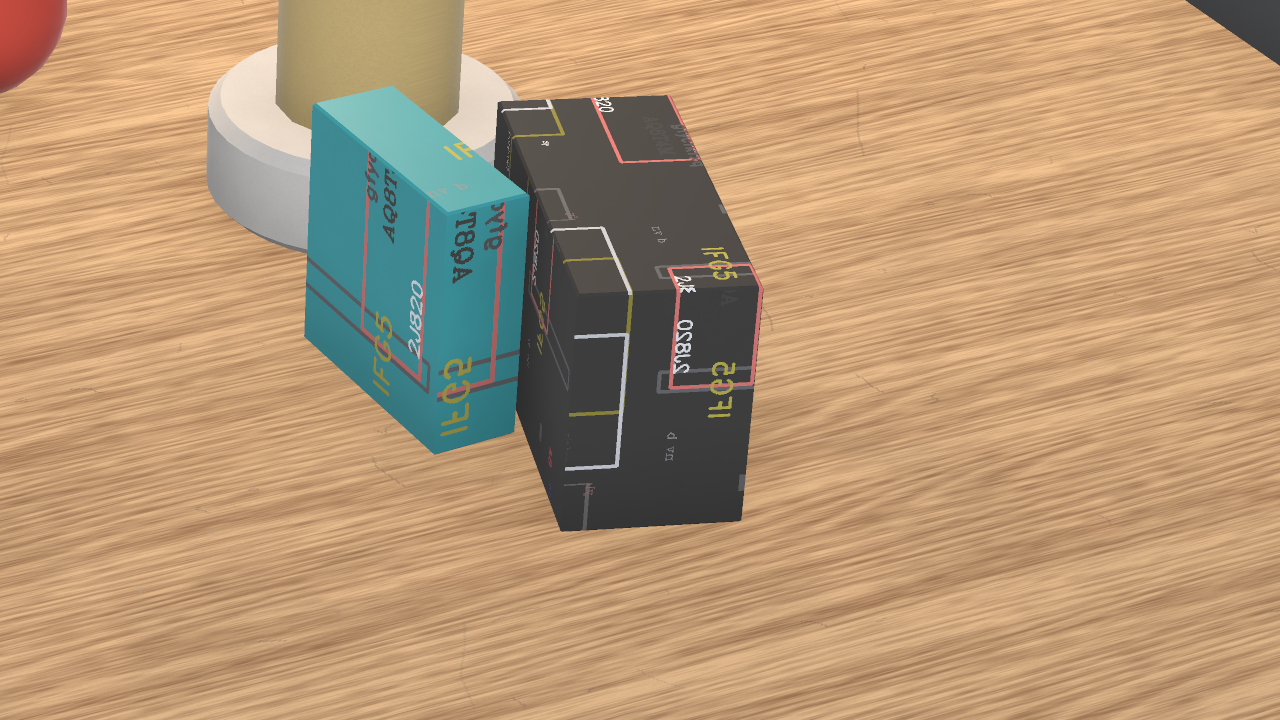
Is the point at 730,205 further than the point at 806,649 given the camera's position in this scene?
Yes

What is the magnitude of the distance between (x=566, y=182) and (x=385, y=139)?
0.190 ft

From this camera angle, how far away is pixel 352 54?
1420 mm

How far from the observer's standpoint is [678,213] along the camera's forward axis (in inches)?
51.49

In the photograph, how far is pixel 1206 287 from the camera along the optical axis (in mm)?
1462

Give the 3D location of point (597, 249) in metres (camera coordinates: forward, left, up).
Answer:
(1.285, 0.013, 0.033)

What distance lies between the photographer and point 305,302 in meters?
1.38

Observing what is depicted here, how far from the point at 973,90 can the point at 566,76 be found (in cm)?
14.7

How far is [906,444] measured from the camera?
1360 mm

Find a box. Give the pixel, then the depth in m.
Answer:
[630, 315], 1.268 m

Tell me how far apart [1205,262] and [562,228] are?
28.1 centimetres

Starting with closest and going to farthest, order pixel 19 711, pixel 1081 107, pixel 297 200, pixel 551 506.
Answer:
pixel 19 711 < pixel 551 506 < pixel 297 200 < pixel 1081 107

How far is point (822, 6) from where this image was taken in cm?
162.9

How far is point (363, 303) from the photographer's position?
4.429 feet

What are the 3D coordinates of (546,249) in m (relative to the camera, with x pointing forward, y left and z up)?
(1.301, 0.028, 0.033)

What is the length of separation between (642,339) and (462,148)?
0.319ft

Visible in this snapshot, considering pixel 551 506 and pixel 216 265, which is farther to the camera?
pixel 216 265

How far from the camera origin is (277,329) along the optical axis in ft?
4.57
